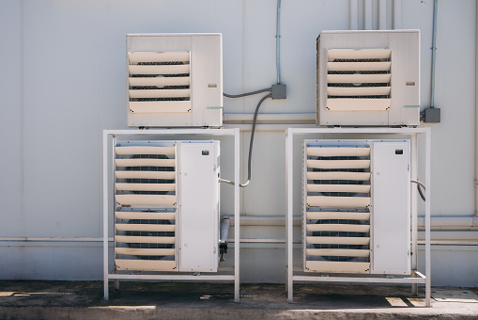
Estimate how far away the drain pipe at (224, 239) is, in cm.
357.4
